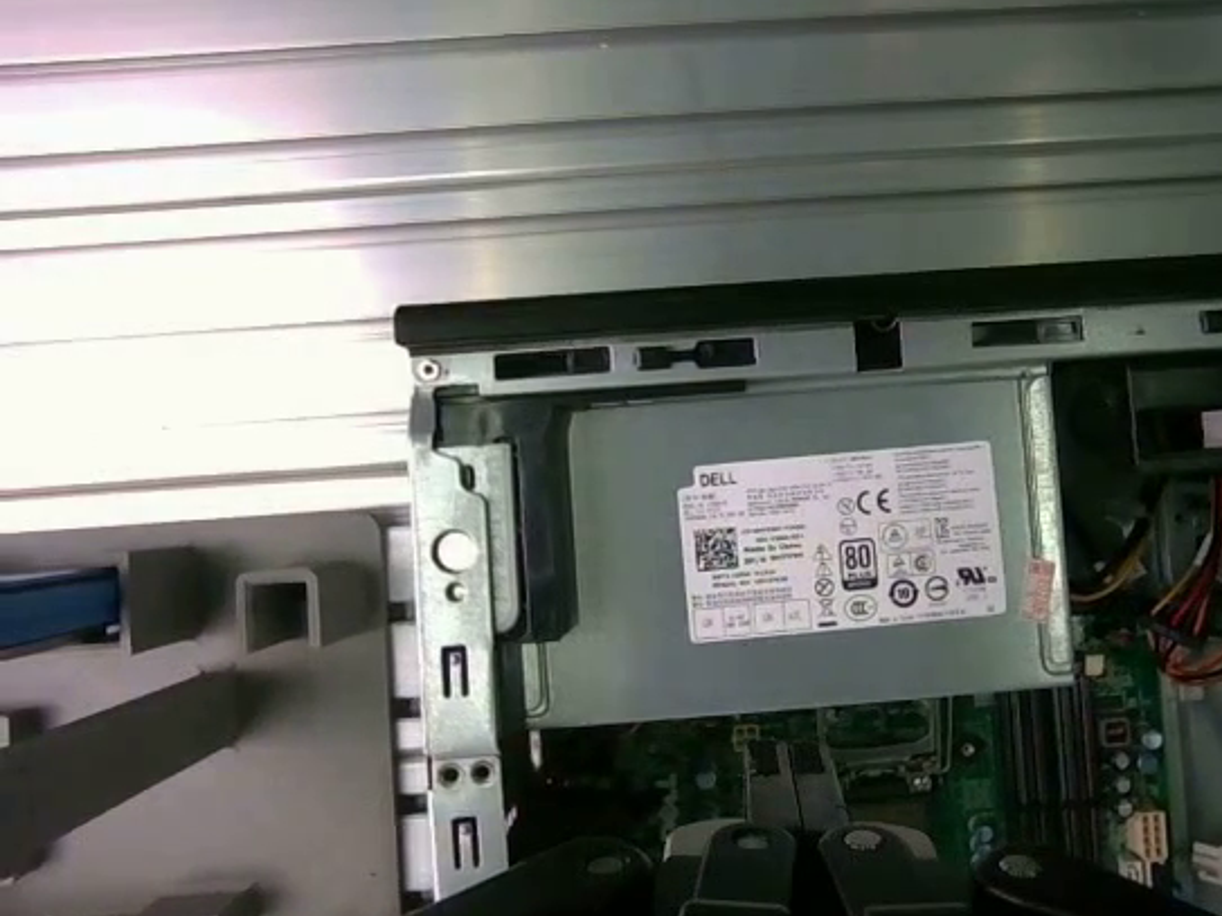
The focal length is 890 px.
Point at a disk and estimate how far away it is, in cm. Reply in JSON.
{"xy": [46, 606], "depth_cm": 29.1}
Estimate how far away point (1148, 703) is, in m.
0.35
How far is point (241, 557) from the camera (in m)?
0.36
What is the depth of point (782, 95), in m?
0.38
